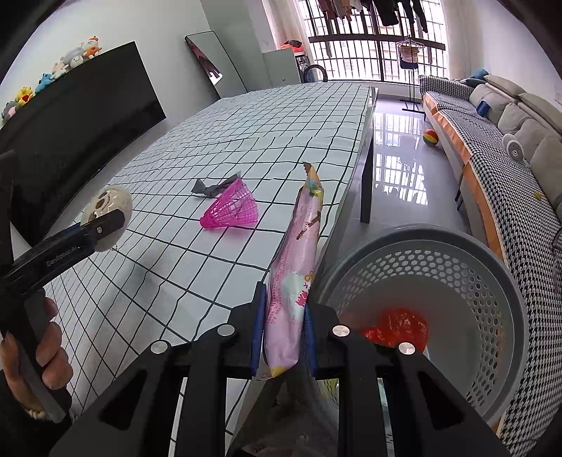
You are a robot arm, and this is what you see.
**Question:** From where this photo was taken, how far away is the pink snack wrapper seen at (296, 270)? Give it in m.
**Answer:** I'd say 0.11 m.

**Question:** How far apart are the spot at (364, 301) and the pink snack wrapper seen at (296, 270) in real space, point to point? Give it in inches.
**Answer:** Close to 9 in.

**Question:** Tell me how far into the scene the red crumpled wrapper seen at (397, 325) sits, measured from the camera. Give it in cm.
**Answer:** Its depth is about 32 cm.

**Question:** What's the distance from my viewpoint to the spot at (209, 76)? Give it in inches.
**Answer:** Somewhere near 62 in.

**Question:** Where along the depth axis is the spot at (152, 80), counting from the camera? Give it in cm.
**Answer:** The depth is 119 cm.

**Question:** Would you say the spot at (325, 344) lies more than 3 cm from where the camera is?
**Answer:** Yes.

